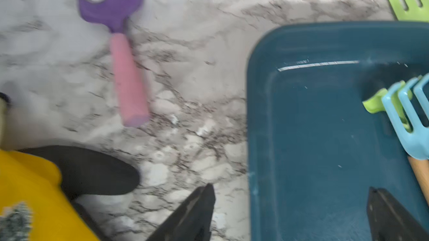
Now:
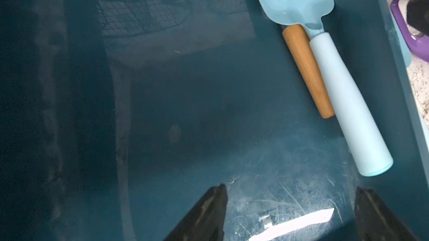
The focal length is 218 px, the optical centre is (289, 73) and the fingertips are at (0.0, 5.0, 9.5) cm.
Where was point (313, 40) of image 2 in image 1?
out of view
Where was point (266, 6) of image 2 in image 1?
[403, 141]
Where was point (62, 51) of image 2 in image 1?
[274, 159]
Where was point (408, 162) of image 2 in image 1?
out of view
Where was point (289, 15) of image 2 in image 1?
[420, 150]
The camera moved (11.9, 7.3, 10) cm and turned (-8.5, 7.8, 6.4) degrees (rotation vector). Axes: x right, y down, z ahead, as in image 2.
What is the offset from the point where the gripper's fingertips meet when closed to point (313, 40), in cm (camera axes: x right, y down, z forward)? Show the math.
In image 1: out of view, so can't triangulate
Depth by eye: about 17.2 cm
Right of the camera: about 1.9 cm
Down from the camera: about -2.4 cm
Offset = (right, down, depth) - fingertips = (1.9, -2.4, 17.2) - (0.0, 5.0, 9.5) = (1.9, -7.4, 7.7) cm
Between the fingers? no
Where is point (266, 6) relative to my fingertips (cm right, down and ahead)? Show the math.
In image 1: (403, 141)
Lens distortion: small
Corrected for the turn = (403, 141) rotated by (8.5, -7.8, -6.4) degrees = (369, 94)
Shift in x = 369 - 266 = 103 px
Pixels from centre = 369 - 289 = 80 px
Depth = (focal length * move right - pixels from centre * move ahead) / shift = (218 * 11.9 - 80 * 10) / 103 = (2594.2 - 800) / 103 = 1794.2 / 103 = 17.4 cm
Right of the camera: about -1.8 cm
Down from the camera: about -5.0 cm
Offset = (right, down, depth) - fingertips = (-1.8, -5.0, 17.4) - (0.0, 5.0, 9.5) = (-1.8, -10.0, 7.9) cm
Between the fingers? no
